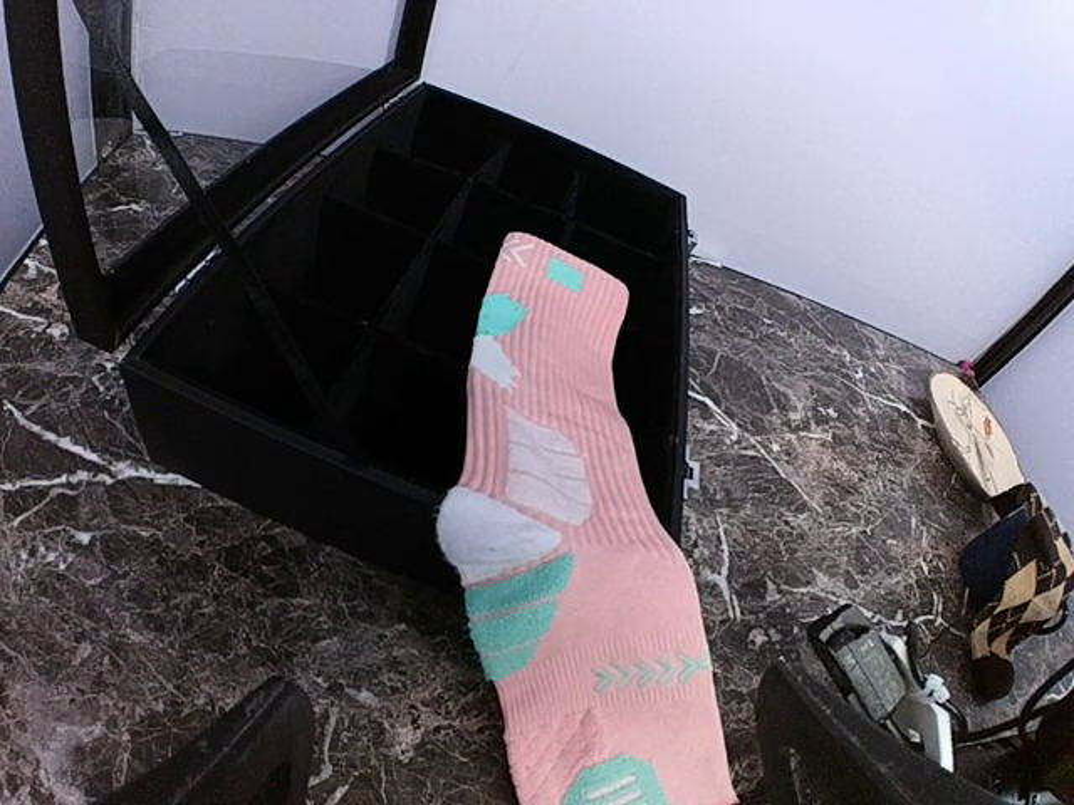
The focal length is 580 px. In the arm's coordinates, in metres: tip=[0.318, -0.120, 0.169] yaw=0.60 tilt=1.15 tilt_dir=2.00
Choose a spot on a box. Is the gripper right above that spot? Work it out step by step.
Box: pixel (252, 436)
Going straight down, the gripper lands at: (395, 764)
Offset right in the picture ≈ -0.077 m
Offset up in the picture ≈ 0.104 m
Picture right, in the arm's axes = (cos(yaw), sin(yaw)) = (cos(0.60), sin(0.60)) = (0.825, 0.565)
Picture up, in the arm's axes = (-sin(yaw), cos(yaw)) = (-0.565, 0.825)
Move = offset right · picture right + offset up · picture up = -0.077 · (0.825, 0.565) + 0.104 · (-0.565, 0.825) = (-0.122, 0.042) m
Goal = tip + move = (0.318, -0.120) + (-0.122, 0.042) = (0.196, -0.078) m
Distance to move = √((-0.122)² + 0.042²) = 0.129 m
Lined up (within 0.02 m)? 0.129 ≥ 0.02, so no
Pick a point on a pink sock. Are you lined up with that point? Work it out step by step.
Pink sock: pixel (571, 554)
Going straight down, the gripper lands at: (395, 764)
Offset right in the picture ≈ 0.046 m
Offset up in the picture ≈ 0.072 m
Picture right, in the arm's axes = (cos(yaw), sin(yaw)) = (cos(0.60), sin(0.60)) = (0.825, 0.565)
Picture up, in the arm's axes = (-sin(yaw), cos(yaw)) = (-0.565, 0.825)
Move = offset right · picture right + offset up · picture up = 0.046 · (0.825, 0.565) + 0.072 · (-0.565, 0.825) = (-0.003, 0.085) m
Goal = tip + move = (0.318, -0.120) + (-0.003, 0.085) = (0.315, -0.035) m
Distance to move = √((-0.003)² + 0.085²) = 0.085 m
Lined up (within 0.02 m)? 0.085 ≥ 0.02, so no
